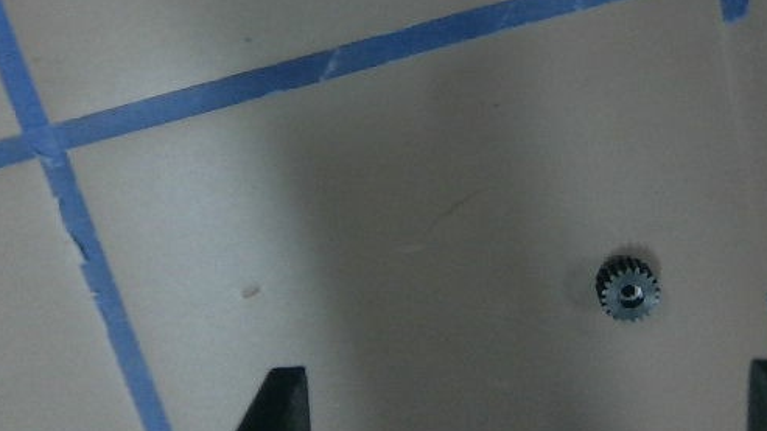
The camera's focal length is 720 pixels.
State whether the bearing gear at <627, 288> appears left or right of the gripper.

right

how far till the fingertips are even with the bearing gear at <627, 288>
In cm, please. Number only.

10.2

